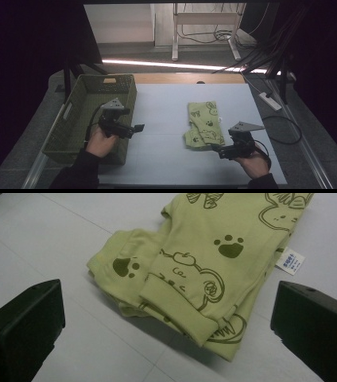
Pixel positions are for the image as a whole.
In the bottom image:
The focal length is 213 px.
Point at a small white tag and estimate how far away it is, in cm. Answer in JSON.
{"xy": [290, 262], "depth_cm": 21.7}
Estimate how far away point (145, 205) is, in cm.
28.8
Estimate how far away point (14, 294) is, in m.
0.24
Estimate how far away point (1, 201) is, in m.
0.32
